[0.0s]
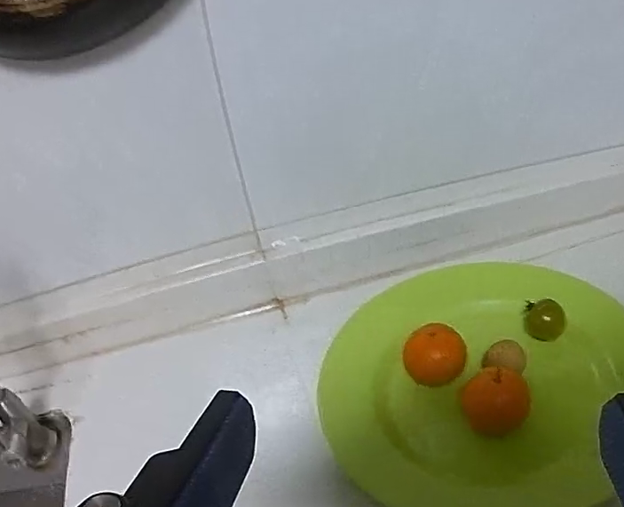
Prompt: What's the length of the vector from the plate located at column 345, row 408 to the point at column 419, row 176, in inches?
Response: 7.7in

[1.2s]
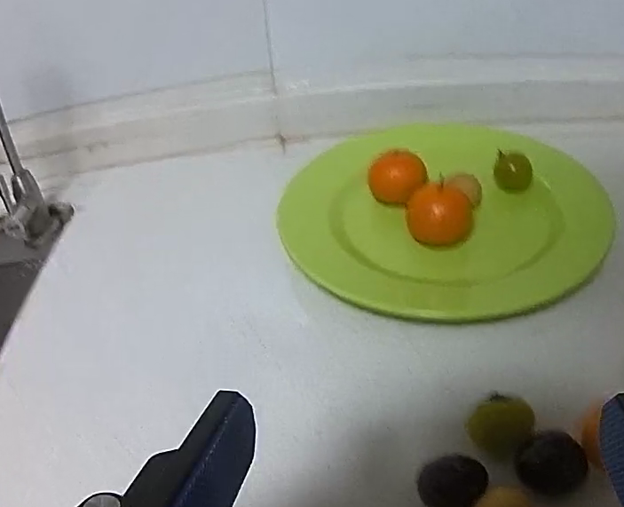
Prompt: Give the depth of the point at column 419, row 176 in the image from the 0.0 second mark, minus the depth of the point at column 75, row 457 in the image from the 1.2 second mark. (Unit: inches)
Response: 6.9in

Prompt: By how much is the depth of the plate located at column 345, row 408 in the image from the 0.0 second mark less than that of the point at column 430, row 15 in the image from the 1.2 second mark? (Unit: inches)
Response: 4.1in

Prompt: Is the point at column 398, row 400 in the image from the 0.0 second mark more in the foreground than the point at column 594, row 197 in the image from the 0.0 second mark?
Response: yes

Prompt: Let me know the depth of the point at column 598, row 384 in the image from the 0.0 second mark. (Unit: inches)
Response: 11.9in

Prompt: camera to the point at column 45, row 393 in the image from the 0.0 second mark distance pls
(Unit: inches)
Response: 16.1in

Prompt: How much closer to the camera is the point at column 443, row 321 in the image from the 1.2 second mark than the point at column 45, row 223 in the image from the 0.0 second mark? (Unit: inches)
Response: 3.8in

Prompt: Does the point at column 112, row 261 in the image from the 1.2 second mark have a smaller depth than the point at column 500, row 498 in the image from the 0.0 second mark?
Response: no

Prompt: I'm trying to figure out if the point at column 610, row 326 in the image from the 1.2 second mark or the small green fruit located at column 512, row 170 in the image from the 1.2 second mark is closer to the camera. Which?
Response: the point at column 610, row 326 in the image from the 1.2 second mark

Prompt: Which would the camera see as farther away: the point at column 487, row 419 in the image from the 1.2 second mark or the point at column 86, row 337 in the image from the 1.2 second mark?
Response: the point at column 86, row 337 in the image from the 1.2 second mark

